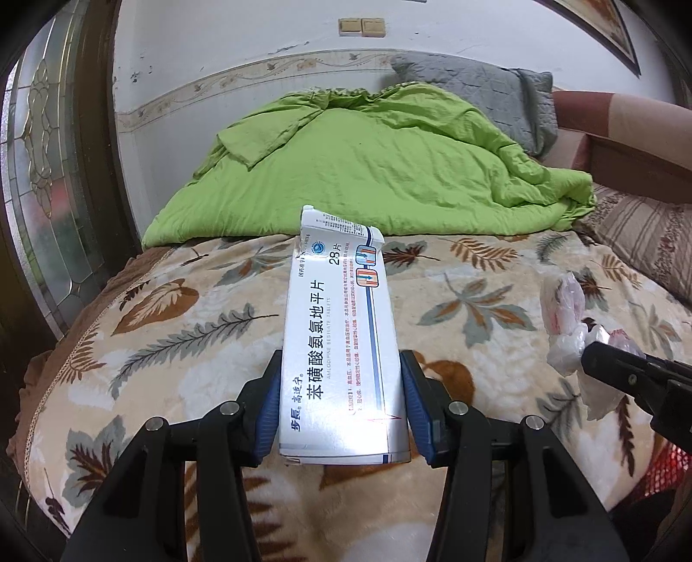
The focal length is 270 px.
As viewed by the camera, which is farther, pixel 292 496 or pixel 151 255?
pixel 151 255

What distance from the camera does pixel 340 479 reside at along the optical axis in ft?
0.498

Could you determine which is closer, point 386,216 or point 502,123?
point 386,216

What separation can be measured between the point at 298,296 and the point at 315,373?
0.122 feet

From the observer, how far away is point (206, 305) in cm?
36.2

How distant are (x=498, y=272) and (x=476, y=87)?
744mm

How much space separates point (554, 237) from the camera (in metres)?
0.524

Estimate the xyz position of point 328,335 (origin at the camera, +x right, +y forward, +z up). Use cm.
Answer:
(-0.7, 11.4, -2.0)

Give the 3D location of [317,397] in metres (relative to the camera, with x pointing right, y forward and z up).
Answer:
(-0.011, 0.097, -0.043)

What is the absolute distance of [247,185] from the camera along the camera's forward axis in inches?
22.01

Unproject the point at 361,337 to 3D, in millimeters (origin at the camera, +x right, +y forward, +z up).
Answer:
(7, 117, -22)

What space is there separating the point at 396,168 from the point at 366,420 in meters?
0.626

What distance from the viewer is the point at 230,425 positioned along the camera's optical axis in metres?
0.069

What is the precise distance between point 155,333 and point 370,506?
338 millimetres

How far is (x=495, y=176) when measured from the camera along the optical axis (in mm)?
618

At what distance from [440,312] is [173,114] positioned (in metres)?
1.157

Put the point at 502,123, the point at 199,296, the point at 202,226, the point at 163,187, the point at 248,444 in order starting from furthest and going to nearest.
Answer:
the point at 163,187, the point at 502,123, the point at 202,226, the point at 199,296, the point at 248,444

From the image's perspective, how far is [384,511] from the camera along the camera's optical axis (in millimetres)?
129

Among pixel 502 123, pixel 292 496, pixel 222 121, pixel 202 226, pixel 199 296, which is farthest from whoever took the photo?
pixel 222 121

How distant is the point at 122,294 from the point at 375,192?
23.54 inches

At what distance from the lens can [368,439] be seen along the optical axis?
90 millimetres

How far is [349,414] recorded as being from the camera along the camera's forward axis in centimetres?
9.5

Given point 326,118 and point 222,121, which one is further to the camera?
point 222,121
